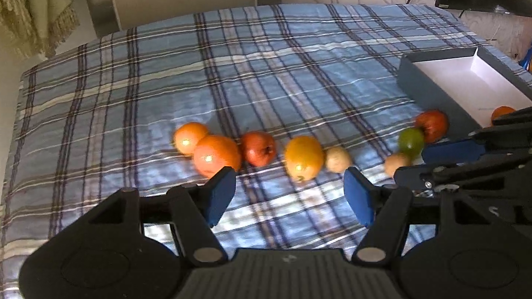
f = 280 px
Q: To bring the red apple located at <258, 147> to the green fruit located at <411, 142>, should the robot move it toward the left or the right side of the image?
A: right
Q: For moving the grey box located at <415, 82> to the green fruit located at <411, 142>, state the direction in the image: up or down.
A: down
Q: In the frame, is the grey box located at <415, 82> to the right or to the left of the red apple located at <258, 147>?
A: right
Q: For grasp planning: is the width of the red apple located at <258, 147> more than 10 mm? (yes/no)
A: yes
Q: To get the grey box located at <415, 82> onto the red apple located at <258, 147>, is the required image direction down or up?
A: down
